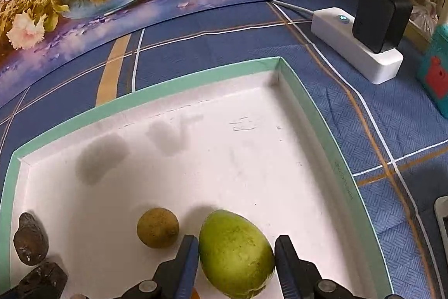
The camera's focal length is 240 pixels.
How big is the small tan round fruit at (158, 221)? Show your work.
Real span ≈ 2.6 cm
Edges: (158, 207), (158, 249)
Span in pixels = 249 - 207 = 42 px
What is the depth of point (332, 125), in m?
0.18
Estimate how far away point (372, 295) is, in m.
0.12
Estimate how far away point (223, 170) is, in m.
0.17
